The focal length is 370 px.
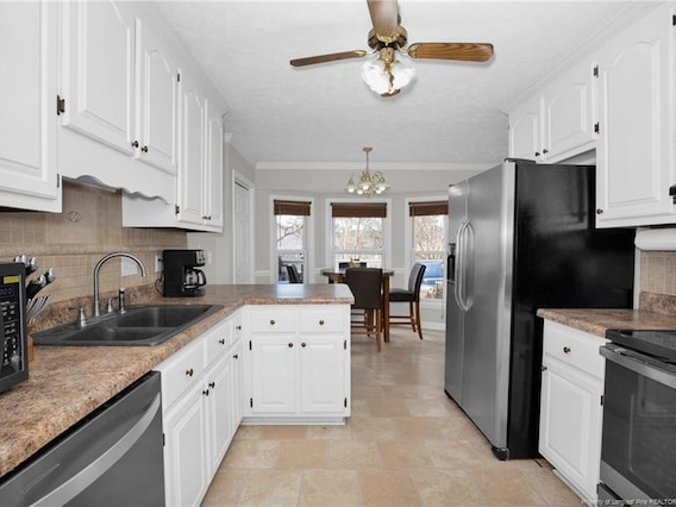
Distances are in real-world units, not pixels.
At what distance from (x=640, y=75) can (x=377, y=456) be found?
94.2 inches

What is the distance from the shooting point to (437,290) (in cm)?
558

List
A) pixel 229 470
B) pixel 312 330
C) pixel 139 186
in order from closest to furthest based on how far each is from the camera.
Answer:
pixel 139 186 < pixel 229 470 < pixel 312 330

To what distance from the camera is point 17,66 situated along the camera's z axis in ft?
3.17

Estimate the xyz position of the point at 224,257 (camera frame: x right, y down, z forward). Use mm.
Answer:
(-1147, 41, 3713)

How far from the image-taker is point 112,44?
4.62 feet

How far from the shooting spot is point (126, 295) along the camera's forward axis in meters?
2.11

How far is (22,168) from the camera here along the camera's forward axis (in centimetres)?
99

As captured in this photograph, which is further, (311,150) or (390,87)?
(311,150)

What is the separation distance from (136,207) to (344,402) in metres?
1.77

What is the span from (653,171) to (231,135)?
3258 mm

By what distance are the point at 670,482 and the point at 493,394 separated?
0.93 meters

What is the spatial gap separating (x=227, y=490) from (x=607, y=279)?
2.34 metres

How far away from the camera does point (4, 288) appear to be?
31.1 inches

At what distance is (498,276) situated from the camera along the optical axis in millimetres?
2164

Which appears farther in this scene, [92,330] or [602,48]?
[602,48]

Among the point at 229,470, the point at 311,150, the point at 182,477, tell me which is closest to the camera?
the point at 182,477

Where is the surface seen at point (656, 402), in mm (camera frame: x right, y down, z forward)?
(1137, 534, 1361)

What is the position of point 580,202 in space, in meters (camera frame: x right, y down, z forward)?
(1.36, -0.29, 2.13)

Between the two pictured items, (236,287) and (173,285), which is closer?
(173,285)

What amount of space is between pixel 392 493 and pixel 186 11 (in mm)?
2566

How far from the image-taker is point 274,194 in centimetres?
525

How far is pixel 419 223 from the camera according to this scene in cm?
557
